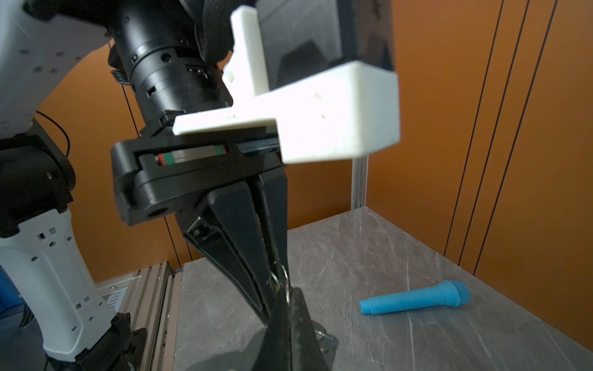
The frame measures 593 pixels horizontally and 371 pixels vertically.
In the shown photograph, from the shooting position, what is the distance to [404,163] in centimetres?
65.2

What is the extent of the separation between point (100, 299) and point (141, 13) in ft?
1.26

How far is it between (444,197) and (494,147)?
162 mm

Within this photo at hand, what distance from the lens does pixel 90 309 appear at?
30.0 centimetres

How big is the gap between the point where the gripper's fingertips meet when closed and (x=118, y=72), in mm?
167

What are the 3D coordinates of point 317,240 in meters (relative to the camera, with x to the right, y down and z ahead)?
(0.093, 0.191, 0.690)

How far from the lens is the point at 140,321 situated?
48.3 cm

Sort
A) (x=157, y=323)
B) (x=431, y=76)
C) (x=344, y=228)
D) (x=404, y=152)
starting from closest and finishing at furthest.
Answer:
(x=157, y=323)
(x=431, y=76)
(x=404, y=152)
(x=344, y=228)

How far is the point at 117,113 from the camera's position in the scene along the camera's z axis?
0.51 metres

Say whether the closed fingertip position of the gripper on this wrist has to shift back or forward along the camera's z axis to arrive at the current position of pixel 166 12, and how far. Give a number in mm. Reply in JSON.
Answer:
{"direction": "forward", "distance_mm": 34}

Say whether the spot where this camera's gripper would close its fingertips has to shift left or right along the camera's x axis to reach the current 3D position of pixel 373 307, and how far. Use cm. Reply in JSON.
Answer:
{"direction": "right", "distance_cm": 18.2}

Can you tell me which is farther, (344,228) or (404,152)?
(344,228)

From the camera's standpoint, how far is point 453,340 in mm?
399

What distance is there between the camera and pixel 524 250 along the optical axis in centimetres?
42.7

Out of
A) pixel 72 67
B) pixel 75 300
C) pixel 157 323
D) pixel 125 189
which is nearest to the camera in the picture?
pixel 125 189

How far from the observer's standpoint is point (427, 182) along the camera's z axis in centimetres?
59.4

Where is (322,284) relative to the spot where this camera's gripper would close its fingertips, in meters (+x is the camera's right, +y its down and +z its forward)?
(0.086, 0.204, 0.440)

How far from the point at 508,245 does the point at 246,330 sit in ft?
1.94

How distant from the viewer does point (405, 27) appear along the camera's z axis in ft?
1.87

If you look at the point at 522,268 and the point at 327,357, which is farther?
the point at 522,268

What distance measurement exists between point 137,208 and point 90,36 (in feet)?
0.48

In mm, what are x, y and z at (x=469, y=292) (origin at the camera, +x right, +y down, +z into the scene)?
(384, 225, 442)

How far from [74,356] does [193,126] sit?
0.41m

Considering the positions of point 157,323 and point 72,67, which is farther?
point 157,323

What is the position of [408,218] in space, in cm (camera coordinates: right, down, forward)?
(38.9, 11.9, 67.9)

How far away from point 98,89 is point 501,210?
94.1 cm

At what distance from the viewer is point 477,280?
1.674 feet
